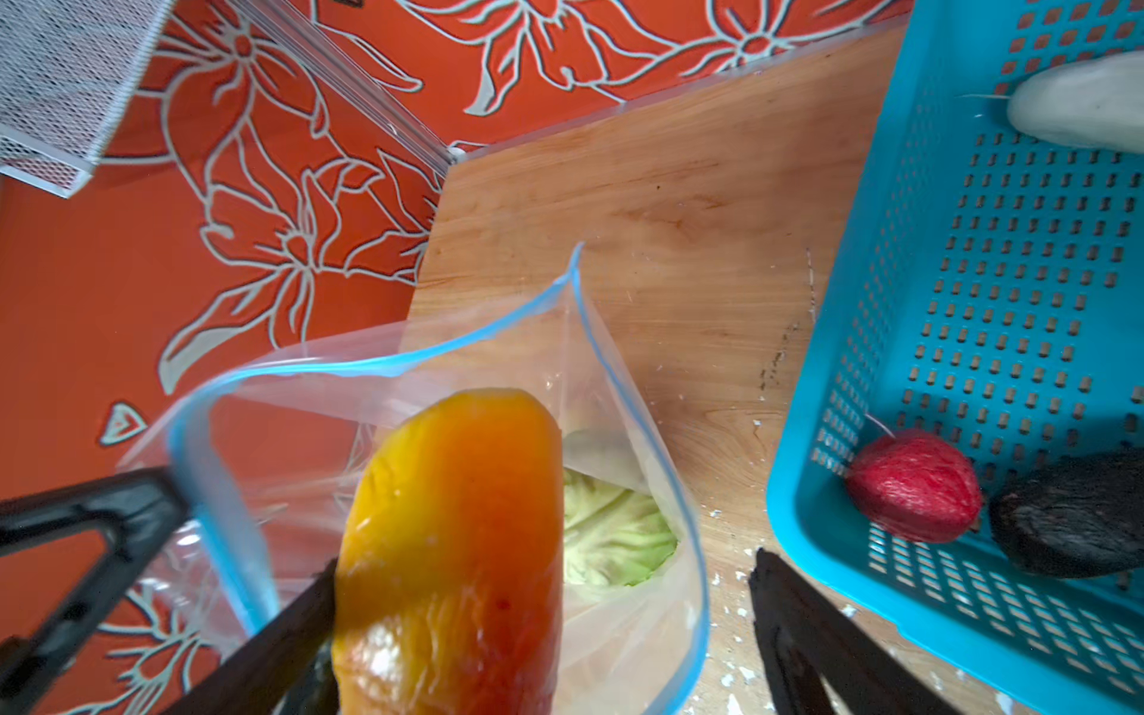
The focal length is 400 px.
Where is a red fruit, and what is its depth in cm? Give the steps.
Position in the image: (911, 480)
Edge pixels: (887, 530), (945, 442)
Span in pixels = sqrt((945 - 887)**2 + (530 - 442)**2) = 105 px
Actual span ~ 5.6 cm
Depth = focal length * actual span / span in pixels = 400 * 5.6 / 105 = 21.3 cm
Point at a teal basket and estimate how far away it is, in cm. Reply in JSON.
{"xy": [979, 331], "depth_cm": 26.0}
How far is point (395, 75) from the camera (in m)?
0.582
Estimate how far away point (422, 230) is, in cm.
71.6
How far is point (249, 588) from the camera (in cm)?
11.7
